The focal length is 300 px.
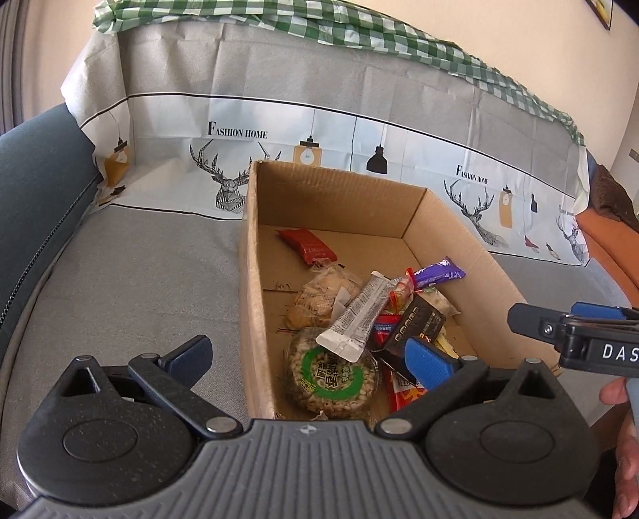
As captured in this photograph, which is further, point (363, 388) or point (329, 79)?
point (329, 79)

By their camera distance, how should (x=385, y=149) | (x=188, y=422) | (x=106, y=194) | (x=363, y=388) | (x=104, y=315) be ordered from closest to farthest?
(x=188, y=422)
(x=363, y=388)
(x=104, y=315)
(x=106, y=194)
(x=385, y=149)

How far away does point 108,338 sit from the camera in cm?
25.8

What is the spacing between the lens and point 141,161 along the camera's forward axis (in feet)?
1.656

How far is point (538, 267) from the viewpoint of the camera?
64.1 cm

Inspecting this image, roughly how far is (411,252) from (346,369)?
0.933 feet

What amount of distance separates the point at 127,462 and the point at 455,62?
0.854 m

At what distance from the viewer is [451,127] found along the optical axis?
639mm

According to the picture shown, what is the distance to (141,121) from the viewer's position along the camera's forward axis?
18.27 inches

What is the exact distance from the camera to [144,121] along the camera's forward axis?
0.465m

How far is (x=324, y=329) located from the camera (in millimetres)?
274

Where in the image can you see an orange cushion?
[607,248]

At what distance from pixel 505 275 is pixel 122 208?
0.561 m

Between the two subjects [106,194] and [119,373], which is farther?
[106,194]

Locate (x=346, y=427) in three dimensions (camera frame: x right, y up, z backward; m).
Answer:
(0.008, -0.037, -0.061)

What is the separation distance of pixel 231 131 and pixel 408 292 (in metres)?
0.465

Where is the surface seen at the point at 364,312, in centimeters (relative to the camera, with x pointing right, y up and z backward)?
(5.4, -4.6, -29.5)

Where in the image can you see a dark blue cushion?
(36, 191)

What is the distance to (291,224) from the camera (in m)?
0.441
